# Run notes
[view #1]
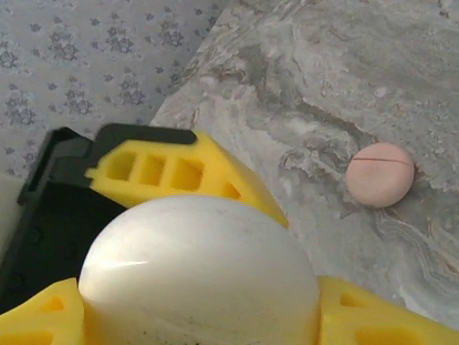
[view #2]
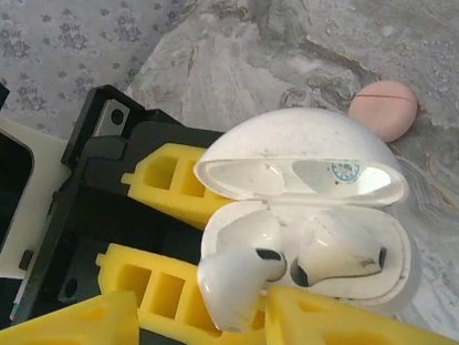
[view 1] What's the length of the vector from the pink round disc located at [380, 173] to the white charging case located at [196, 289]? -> Approximately 27.1 centimetres
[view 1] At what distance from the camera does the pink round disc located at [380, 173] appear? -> Approximately 32.0 centimetres
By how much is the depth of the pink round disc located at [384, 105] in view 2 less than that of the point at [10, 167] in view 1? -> 31.0 centimetres
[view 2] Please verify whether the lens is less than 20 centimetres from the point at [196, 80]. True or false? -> False
